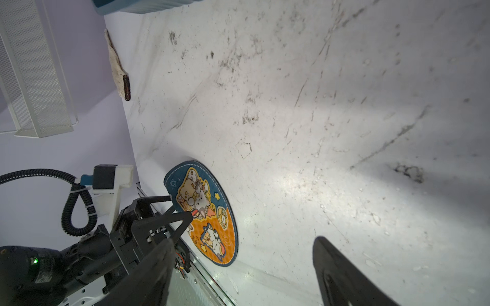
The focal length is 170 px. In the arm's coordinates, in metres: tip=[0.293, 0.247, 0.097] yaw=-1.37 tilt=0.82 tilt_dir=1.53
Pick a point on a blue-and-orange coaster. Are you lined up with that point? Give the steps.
Blue-and-orange coaster: at (198, 195)
Spot straight below the gripper: (311, 193)
Offset right in the picture ≈ -0.189 m
Offset up in the picture ≈ -0.079 m
Picture right, in the arm's axes = (cos(yaw), sin(yaw)) = (cos(-1.37), sin(-1.37)) = (0.199, -0.980)
Picture up, in the arm's axes = (-sin(yaw), cos(yaw)) = (0.980, 0.199)
Move = offset right * picture right + offset up * picture up = -0.189 * (0.199, -0.980) + (-0.079) * (0.980, 0.199) = (-0.115, 0.169) m
Goal = tip + move = (0.293, 0.247) + (-0.115, 0.169) = (0.178, 0.416) m
Distance to move = sqrt((-0.115)^2 + 0.169^2) = 0.204 m
Lined up (within 0.02 m)? 0.204 >= 0.02, so no
